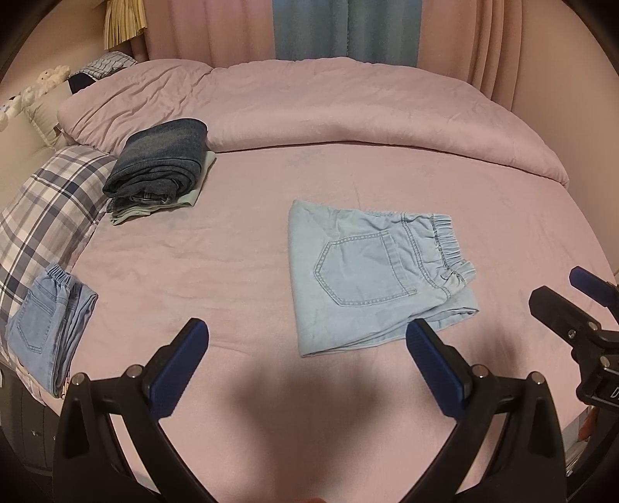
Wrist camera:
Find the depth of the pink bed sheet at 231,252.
~33 cm
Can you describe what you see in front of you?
Several folded denim garments lie on and beside a pink bed with a plaid pillow, a bunched-up pink duvet and curtains behind, while black gripper arms with blue pads reach in from the front.
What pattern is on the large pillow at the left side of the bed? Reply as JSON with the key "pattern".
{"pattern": "plaid"}
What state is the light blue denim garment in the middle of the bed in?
Neatly folded
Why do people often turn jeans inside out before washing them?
It helps keep the outer colour from fading.
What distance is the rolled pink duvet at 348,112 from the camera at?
~47 cm
